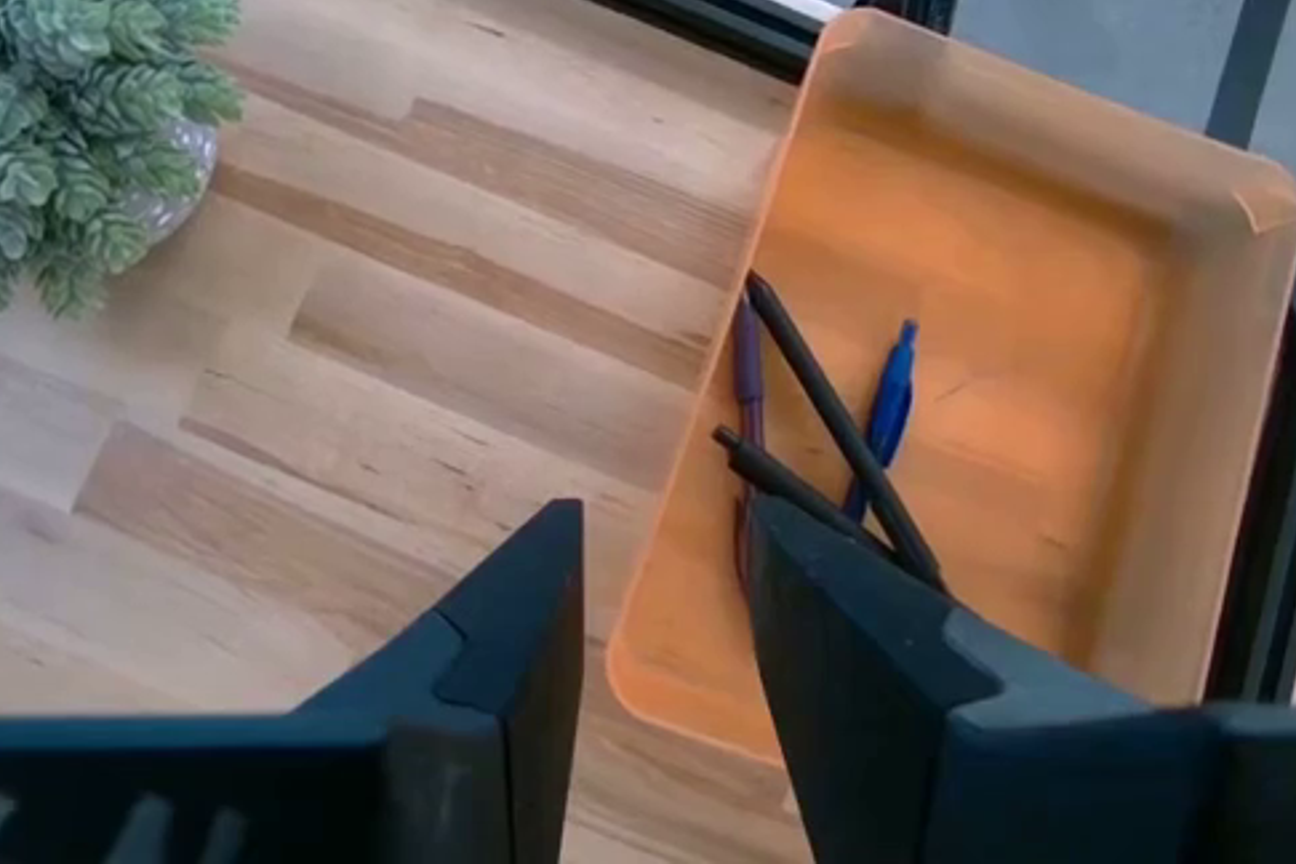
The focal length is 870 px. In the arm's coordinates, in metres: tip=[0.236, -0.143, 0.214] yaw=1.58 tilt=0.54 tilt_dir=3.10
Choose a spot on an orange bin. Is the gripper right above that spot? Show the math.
Orange bin: pixel (1113, 385)
Where the gripper would land: (607, 544)
Gap right in the picture ≈ 0.213 m
Gap up in the picture ≈ 0.064 m
Picture right, in the arm's axes = (cos(yaw), sin(yaw)) = (cos(1.58), sin(1.58)) = (-0.009, 1.000)
Picture up, in the arm's axes = (-sin(yaw), cos(yaw)) = (-1.000, -0.009)
Move = gap right × picture right + gap up × picture up = 0.213 × (-0.009, 1.000) + 0.064 × (-1.000, -0.009) = (-0.066, 0.212) m
New position = tip + move = (0.236, -0.143) + (-0.066, 0.212) = (0.170, 0.069) m
Distance to move = √((-0.066)² + 0.212²) = 0.222 m
Lined up (within 0.02 m)? 0.222 ≥ 0.02, so no
